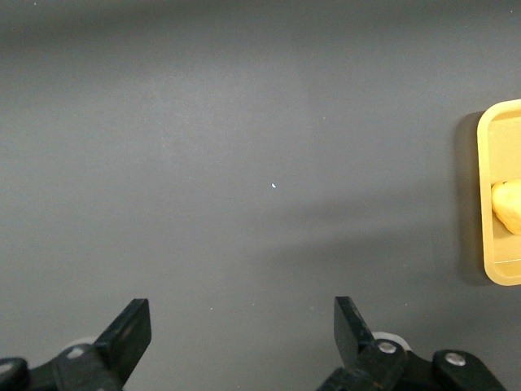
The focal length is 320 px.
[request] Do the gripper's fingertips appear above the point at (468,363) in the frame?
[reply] Yes.
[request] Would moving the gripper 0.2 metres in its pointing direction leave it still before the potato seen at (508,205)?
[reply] Yes
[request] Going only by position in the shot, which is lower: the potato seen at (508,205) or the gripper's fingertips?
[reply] The gripper's fingertips are lower in the shot.
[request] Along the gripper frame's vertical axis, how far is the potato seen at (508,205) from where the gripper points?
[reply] For the arm to point straight at the potato seen at (508,205), its up/down shift in the gripper frame is 2.9 centimetres up.
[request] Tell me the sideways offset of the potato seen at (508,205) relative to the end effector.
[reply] For the potato seen at (508,205): 34.8 centimetres to the right.
